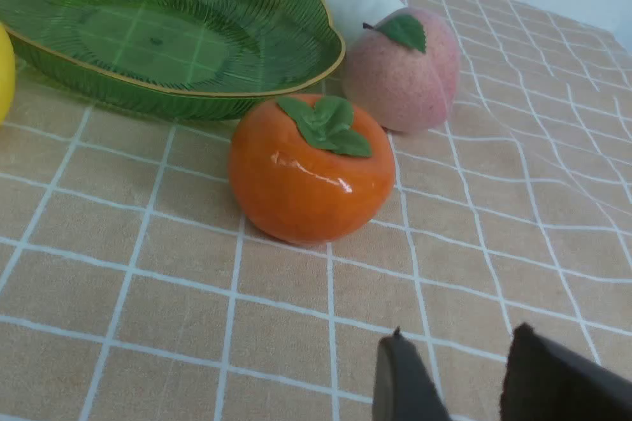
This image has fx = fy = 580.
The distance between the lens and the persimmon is 26.0 cm.
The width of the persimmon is 8.2 cm.
